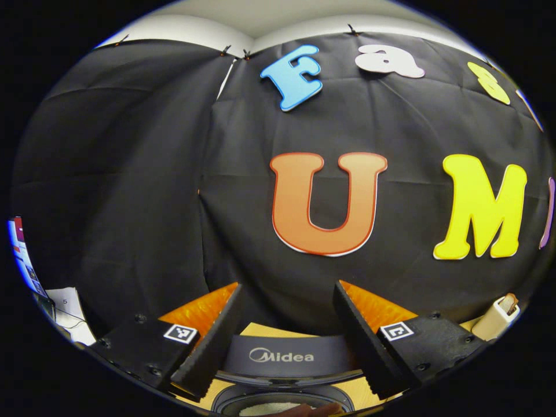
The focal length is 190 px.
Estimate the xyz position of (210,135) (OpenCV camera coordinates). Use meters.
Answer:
(-0.247, -0.299, 0.585)

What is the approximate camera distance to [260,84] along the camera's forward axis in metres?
0.542

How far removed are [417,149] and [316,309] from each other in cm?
52.9

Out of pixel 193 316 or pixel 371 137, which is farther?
pixel 371 137

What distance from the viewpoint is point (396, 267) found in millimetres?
341

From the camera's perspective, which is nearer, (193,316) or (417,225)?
(193,316)

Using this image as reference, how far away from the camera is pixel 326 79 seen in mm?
411

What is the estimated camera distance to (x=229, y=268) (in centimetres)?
57.7

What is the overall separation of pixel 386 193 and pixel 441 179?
0.476ft

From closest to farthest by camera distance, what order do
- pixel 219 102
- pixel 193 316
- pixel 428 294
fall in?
pixel 193 316, pixel 428 294, pixel 219 102

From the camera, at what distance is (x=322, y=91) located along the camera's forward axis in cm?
42.5

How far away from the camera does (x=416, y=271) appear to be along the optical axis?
31.6 centimetres

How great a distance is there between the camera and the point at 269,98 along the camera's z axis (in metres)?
0.524

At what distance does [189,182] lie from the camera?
0.569 metres

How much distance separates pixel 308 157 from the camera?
439 millimetres

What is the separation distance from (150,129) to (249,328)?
0.828 metres

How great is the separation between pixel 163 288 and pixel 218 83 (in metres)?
0.937

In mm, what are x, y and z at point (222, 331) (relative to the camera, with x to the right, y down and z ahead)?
(-35, 82, 82)

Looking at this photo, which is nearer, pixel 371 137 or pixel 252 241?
pixel 371 137

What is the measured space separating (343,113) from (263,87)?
34.5 cm

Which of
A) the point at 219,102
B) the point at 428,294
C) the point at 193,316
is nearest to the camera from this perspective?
the point at 193,316

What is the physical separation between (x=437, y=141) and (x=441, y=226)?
0.224m

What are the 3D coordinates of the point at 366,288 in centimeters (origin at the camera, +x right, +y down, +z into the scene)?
(21.0, 21.9, 36.7)
